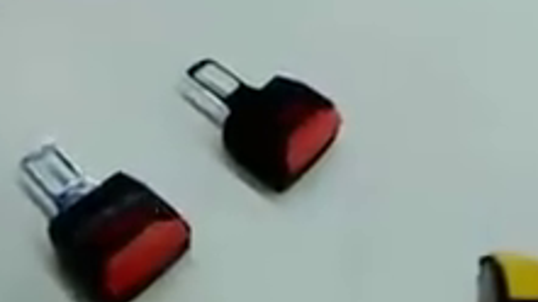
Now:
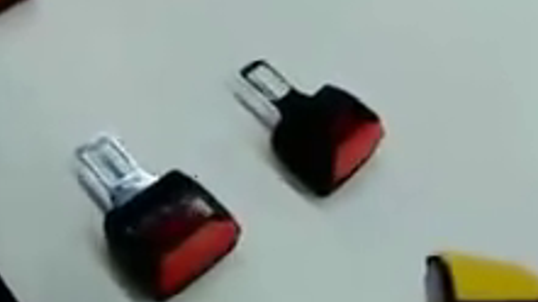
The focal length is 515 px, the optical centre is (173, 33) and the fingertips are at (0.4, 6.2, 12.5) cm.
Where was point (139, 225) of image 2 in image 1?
[84, 230]
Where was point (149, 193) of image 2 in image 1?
[94, 197]
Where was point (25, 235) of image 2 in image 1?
out of view
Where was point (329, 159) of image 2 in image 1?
[282, 151]
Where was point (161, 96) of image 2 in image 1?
[108, 103]
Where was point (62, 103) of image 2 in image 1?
[8, 118]
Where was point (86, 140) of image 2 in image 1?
[31, 149]
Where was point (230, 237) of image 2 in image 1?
[179, 237]
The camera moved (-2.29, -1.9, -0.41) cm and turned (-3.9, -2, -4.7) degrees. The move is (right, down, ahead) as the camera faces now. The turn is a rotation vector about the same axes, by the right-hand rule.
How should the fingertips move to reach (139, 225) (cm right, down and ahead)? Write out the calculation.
In image 1: (84, 230)
Lens distortion: too large to triangulate
Depth ≈ 21.1 cm
Right of the camera ≈ -1.5 cm
Down from the camera ≈ 8.3 cm
From the fingertips = (right, down, depth) - fingertips = (-1.5, 8.3, 21.1) - (0.4, 6.2, 12.5) = (-1.9, 2.1, 8.6) cm
Would the fingertips close on that exact spot? no
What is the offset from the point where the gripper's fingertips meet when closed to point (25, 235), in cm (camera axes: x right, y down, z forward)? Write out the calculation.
In image 1: out of view, so can't triangulate
Depth ≈ 23.1 cm
Right of the camera ≈ -7.2 cm
Down from the camera ≈ 9.9 cm
From the fingertips = (right, down, depth) - fingertips = (-7.2, 9.9, 23.1) - (0.4, 6.2, 12.5) = (-7.6, 3.7, 10.6) cm
Would the fingertips close on that exact spot? no
